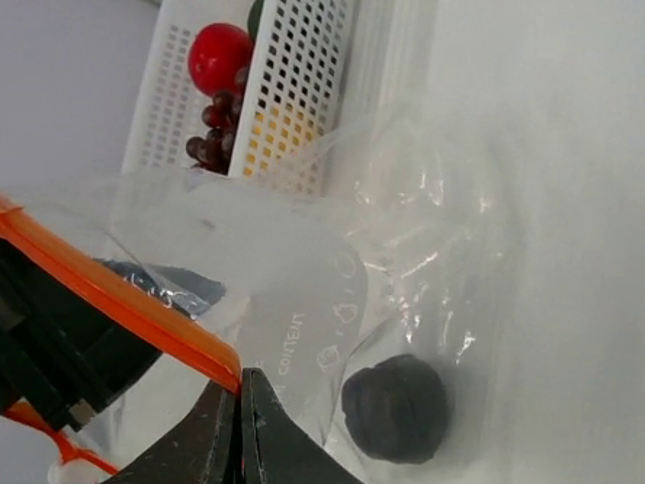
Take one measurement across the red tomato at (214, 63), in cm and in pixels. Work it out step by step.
Real size ≈ 7.0 cm
Edge pixels: (199, 88), (236, 28)
Size in pixels = √((236 − 199)² + (88 − 28)²) = 70 px
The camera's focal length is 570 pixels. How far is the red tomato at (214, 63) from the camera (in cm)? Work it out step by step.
Distance from the camera = focal length × real size ÷ size in pixels = 570 × 7.0 ÷ 70 = 57.0 cm
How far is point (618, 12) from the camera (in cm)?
28.8
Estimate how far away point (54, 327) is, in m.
0.220
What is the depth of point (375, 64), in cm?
45.3
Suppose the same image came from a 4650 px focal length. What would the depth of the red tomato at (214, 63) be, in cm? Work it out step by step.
Distance from the camera = focal length × real size ÷ size in pixels = 4650 × 7.0 ÷ 70 = 465.0 cm
